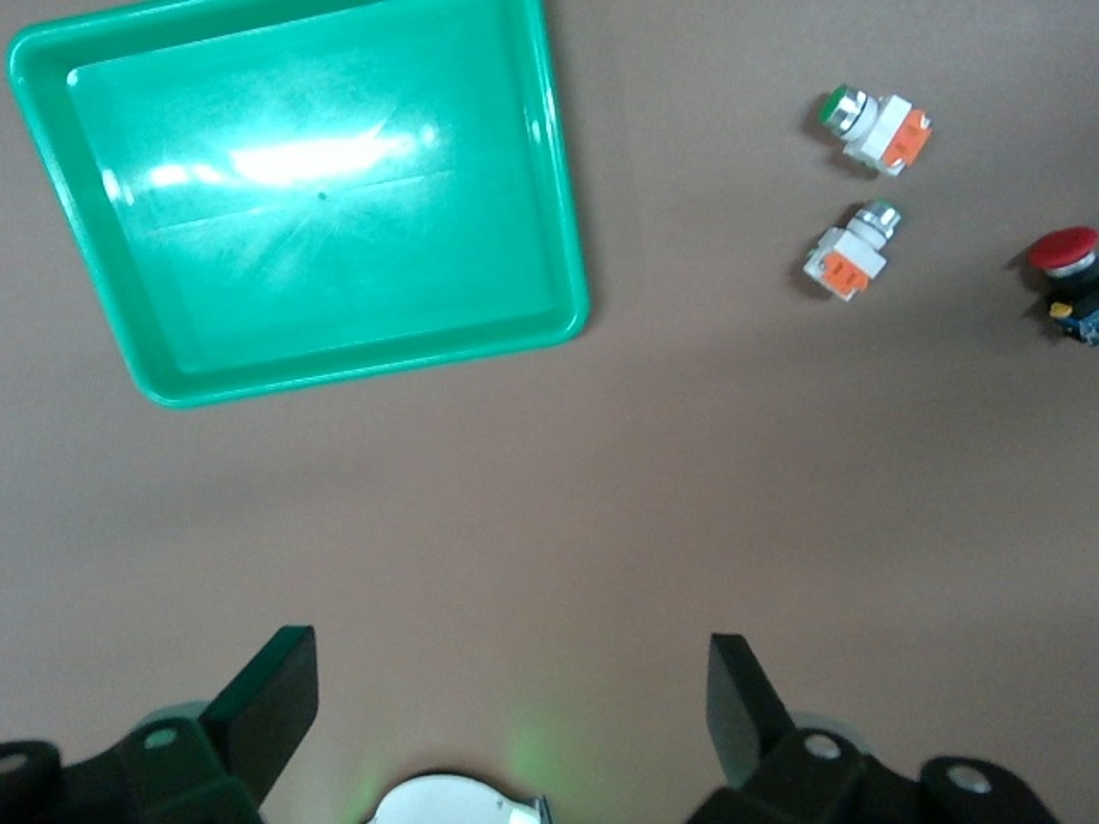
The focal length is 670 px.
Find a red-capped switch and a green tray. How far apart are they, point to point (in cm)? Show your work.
Red-capped switch: pixel (1065, 258), depth ≈ 44.0 cm
Green tray: pixel (567, 258), depth ≈ 44.7 cm
Gap across the image ≈ 33.2 cm
Depth gap = 44.7 − 44.0 = 0.7 cm
Straight-line distance = √(gap across the image² + depth gap²) = √(33.2² + 0.7²) = 33.2 cm
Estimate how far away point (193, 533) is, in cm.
55.3
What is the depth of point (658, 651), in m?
0.592
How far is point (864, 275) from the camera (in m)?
0.445
